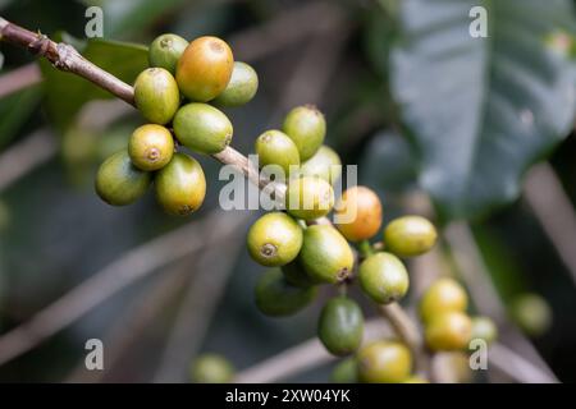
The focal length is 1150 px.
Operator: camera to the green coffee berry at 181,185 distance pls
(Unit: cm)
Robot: 27
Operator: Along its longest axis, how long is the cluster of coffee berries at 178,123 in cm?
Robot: 5
